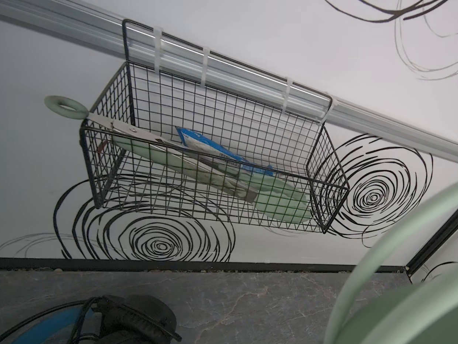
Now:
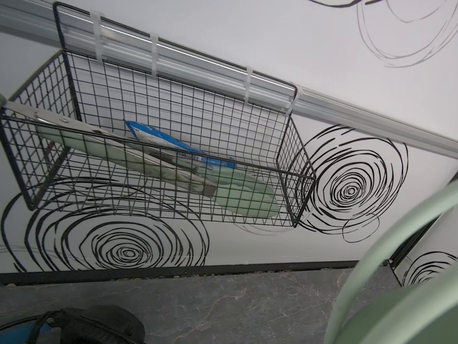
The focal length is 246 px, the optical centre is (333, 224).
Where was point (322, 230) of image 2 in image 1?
[342, 234]
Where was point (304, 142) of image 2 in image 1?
[334, 149]
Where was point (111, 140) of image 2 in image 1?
[172, 149]
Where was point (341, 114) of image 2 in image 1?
[371, 124]
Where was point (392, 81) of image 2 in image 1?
[423, 93]
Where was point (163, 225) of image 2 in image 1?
[195, 222]
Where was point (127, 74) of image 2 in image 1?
[179, 83]
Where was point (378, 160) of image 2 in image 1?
[403, 169]
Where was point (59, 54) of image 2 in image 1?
[124, 66]
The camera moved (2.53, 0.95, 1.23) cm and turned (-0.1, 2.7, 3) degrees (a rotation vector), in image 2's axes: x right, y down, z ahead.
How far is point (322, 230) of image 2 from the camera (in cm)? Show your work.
Match in image 1: (342, 234)
Lens distortion: small
Without the rotation = (342, 234) rotated by (0.1, -2.7, -3) degrees = (331, 233)
Shift in x = 331 - 322 = 9 px, too small to triangulate
Depth ≈ 68.9 cm
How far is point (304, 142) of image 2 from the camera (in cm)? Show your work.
Match in image 1: (334, 149)
Lens distortion: small, but non-square pixels can throw off triangulation
Depth ≈ 49.0 cm
